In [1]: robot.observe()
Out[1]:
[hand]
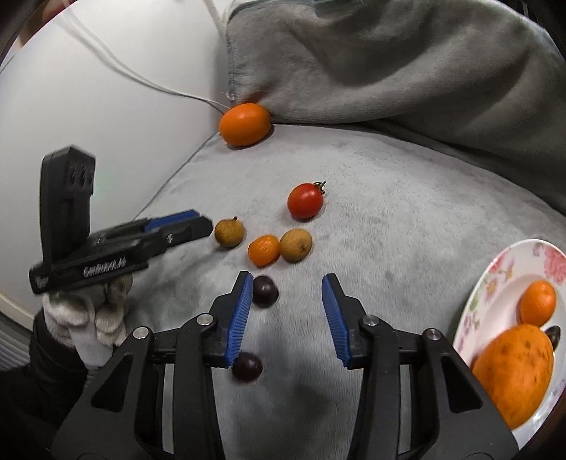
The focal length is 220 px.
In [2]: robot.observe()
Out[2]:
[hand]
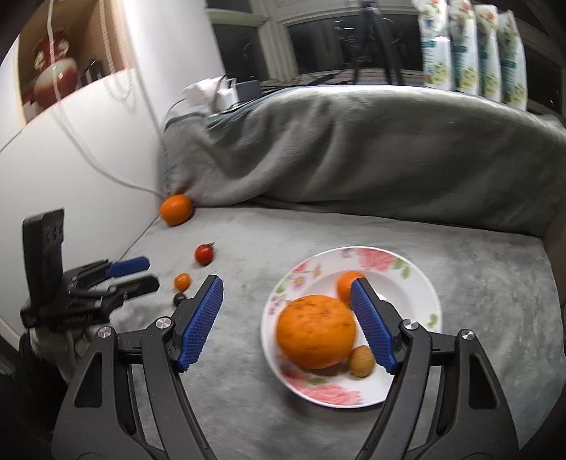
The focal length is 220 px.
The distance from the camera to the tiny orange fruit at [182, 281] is 0.295 metres.
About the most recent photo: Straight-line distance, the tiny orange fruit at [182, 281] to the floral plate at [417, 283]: 0.314 metres.
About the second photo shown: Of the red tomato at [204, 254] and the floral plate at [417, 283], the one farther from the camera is the red tomato.
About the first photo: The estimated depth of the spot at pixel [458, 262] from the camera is 0.131 metres.
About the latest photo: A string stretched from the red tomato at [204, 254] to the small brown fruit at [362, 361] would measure 0.268 metres.
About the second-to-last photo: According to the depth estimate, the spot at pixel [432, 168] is 0.188 metres from the camera.
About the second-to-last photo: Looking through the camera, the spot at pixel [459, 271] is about 0.127 metres away.
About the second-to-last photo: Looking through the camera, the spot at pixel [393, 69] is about 0.170 metres away.
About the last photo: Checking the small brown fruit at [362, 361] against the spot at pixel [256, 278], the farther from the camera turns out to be the spot at pixel [256, 278].
